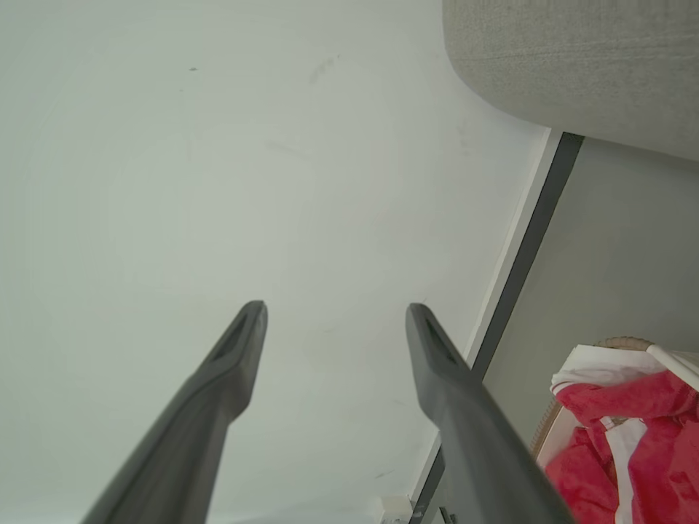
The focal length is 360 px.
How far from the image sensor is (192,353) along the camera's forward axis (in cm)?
64.6

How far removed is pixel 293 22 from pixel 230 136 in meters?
0.165

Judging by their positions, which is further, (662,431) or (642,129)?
(662,431)

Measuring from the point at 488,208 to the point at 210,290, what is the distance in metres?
0.499

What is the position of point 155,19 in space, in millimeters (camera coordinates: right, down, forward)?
(-237, -296, 432)

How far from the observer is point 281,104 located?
1.630ft

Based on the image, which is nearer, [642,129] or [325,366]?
[642,129]

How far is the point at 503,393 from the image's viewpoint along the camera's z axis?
0.725 meters

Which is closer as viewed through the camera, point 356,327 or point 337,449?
point 356,327

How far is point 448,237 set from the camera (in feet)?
2.071

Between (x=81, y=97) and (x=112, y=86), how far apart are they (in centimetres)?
4.3

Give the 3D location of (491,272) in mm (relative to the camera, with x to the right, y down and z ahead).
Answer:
(268, 20, 680)

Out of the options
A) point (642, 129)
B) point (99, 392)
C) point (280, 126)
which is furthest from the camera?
point (99, 392)

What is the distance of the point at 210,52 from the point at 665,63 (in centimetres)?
47.1

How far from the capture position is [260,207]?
0.552 metres

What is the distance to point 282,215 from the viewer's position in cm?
56.4

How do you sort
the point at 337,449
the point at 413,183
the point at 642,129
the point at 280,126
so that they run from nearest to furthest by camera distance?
the point at 642,129
the point at 280,126
the point at 413,183
the point at 337,449

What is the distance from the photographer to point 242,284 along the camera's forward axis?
1.978ft

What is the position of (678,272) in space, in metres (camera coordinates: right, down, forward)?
(0.407, 0.012, 0.430)

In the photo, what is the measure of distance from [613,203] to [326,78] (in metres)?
0.455

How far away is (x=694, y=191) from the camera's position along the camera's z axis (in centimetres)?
42.1

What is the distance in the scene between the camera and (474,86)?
1.208 feet

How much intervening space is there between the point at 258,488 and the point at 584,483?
2.541 ft
